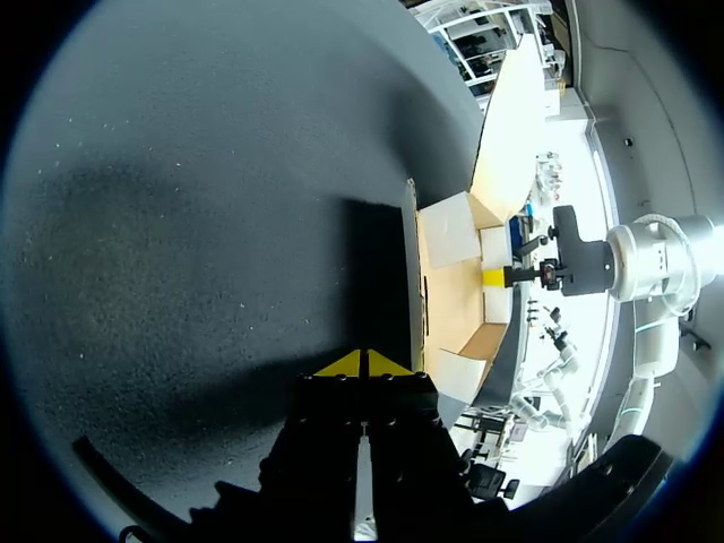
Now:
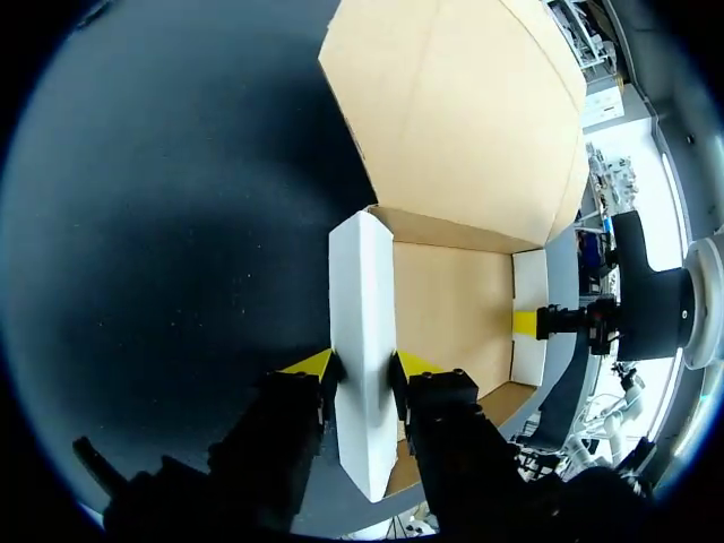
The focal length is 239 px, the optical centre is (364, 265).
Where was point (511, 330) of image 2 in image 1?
[482, 284]
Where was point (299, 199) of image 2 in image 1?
[400, 182]
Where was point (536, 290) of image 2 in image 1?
[499, 254]
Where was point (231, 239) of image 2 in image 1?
[373, 206]
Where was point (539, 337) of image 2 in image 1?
[506, 286]
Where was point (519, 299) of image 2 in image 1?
[486, 261]
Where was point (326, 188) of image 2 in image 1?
[410, 176]
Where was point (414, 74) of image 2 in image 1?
[501, 131]
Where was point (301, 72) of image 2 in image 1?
[379, 75]
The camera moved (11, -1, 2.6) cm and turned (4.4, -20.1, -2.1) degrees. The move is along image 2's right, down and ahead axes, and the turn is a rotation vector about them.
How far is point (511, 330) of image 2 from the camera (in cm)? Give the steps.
Same point in image 1: (482, 284)
Lens distortion: too large to triangulate
Estimated depth ≈ 19.8 cm
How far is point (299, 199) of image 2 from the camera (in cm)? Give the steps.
Same point in image 1: (400, 182)
Lens distortion: small
Without the rotation = (400, 182) rotated by (-4.4, 20.1, 2.1) degrees = (496, 196)
Disparity in x = 496 - 299 = 197 px
Pixels from centre = 496 - 364 = 132 px
Depth = (focal length · move right - pixels from centre · move ahead) / disparity = (239 · 11 - 132 · 2.6) / 197 = (2629 - 343.2) / 197 = 2285.8 / 197 = 11.6 cm
